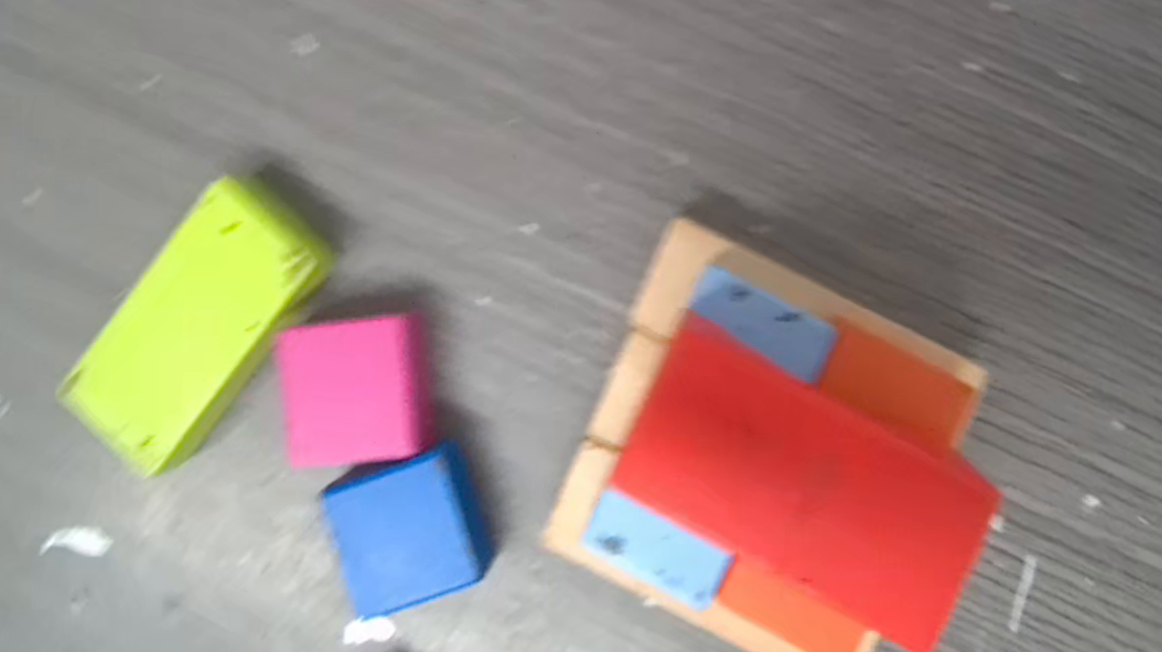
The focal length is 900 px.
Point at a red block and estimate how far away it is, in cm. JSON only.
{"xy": [827, 500], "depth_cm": 14.8}
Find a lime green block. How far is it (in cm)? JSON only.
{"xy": [166, 366], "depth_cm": 20.4}
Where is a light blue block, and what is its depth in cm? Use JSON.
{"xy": [729, 293], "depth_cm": 18.0}
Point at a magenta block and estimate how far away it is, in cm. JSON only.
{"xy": [354, 388], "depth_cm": 20.1}
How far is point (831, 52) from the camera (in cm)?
20.5
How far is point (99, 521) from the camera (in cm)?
22.1
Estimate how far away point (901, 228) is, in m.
0.204
